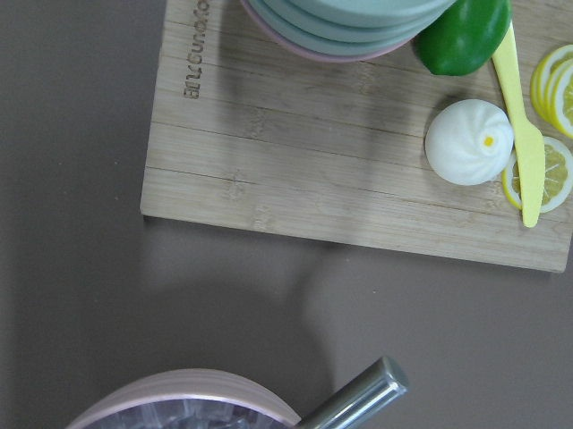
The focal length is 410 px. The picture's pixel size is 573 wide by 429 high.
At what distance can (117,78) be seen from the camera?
29.1 centimetres

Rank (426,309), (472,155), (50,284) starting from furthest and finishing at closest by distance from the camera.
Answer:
(426,309), (50,284), (472,155)

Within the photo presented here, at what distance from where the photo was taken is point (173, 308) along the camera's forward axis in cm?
31.3

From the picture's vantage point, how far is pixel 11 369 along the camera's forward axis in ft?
0.997

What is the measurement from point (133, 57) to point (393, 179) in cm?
20.5

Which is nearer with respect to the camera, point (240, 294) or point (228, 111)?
point (228, 111)

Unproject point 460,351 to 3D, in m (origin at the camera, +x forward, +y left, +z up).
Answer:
(0.344, -0.144, -0.115)

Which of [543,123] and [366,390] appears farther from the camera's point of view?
[543,123]

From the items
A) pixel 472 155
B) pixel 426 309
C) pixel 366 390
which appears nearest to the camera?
pixel 366 390

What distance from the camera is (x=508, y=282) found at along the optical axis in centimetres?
34.2

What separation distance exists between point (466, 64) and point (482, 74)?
0.165ft

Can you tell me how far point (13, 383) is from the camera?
12.01 inches

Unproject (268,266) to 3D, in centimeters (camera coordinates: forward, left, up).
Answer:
(31.8, 1.5, -4.1)

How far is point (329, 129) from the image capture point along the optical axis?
0.971 feet

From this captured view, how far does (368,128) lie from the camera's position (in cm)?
29.9

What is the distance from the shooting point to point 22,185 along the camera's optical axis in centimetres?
29.2

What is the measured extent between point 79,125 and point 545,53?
346 mm

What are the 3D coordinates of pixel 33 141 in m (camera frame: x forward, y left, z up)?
(0.289, 0.178, 0.050)

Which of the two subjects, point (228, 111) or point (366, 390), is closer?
point (366, 390)

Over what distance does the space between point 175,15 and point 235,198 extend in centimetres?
12.9

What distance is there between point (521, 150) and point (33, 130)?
0.351m

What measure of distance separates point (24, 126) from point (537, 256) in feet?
1.295

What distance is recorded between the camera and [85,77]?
28.9cm
